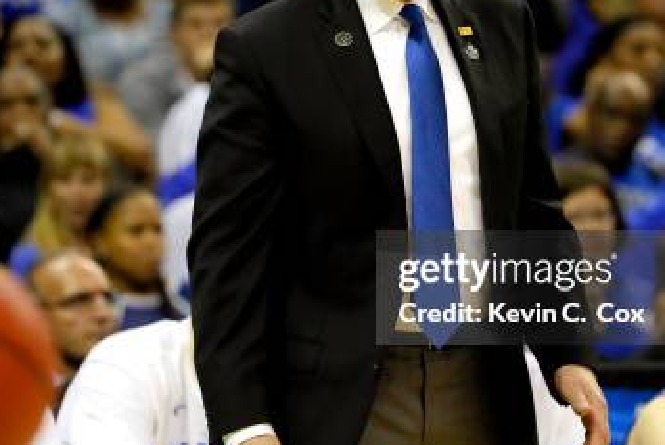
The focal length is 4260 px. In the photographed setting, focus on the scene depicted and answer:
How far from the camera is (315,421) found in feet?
25.3

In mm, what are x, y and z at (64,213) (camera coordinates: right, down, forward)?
(-1002, -32, 15887)

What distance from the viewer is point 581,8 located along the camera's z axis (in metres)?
21.6

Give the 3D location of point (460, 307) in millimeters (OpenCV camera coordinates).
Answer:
(238, 158, 7914)

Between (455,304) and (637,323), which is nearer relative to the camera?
(455,304)

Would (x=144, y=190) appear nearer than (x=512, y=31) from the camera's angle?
No

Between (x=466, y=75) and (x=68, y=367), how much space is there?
5234mm

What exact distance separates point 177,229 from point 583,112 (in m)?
3.40

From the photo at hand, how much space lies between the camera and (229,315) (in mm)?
7603

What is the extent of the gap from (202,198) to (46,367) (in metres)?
1.70

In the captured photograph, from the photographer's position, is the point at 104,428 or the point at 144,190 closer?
the point at 104,428

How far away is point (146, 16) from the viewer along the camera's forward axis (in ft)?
64.4

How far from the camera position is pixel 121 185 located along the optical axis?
15420 millimetres

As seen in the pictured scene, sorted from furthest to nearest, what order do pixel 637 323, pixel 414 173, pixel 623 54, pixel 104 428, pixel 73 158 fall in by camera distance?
1. pixel 623 54
2. pixel 73 158
3. pixel 637 323
4. pixel 104 428
5. pixel 414 173

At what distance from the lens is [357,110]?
307 inches

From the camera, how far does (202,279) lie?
767 cm

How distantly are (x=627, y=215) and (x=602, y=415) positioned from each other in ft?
30.4

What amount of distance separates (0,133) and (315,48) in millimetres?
8902

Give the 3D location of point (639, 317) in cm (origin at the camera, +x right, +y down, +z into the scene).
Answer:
(93, 29, 1294)

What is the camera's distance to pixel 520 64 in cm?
823

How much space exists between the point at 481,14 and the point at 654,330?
19.8 feet

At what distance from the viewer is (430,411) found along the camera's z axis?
779cm

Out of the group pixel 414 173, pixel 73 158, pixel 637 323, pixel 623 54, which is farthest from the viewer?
pixel 623 54
